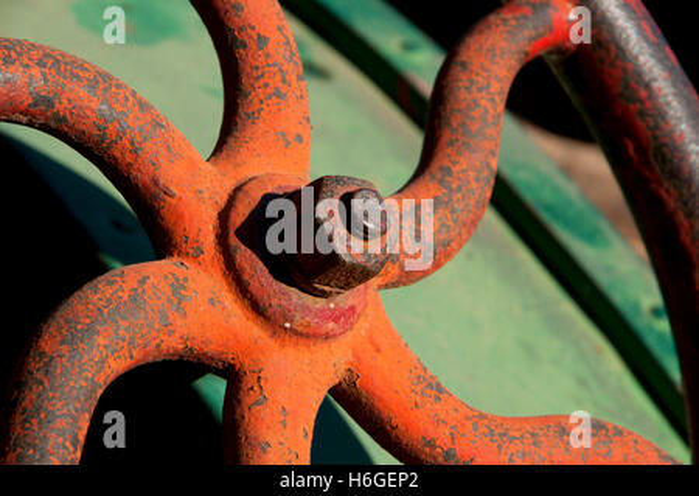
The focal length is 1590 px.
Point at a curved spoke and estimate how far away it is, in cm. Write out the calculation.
Pixel: (452, 420)
Opposite edges: (344, 380), (670, 461)
Span in pixels = √((670 − 344)² + (461 − 380)²) = 336 px
Physical span ≈ 8.4 cm
Distance = focal length × physical span / span in pixels = 1590 × 8.4 / 336 = 39.8 cm
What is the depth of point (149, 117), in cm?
38.2
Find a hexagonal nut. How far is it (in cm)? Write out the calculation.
Pixel: (333, 240)
Opposite edges: (328, 176), (337, 293)
Span in pixels = √((337 − 328)² + (293 − 176)²) = 117 px
Physical span ≈ 2.7 cm
Distance = focal length × physical span / span in pixels = 1590 × 2.7 / 117 = 36.7 cm
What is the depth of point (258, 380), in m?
0.38
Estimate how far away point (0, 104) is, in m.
0.36
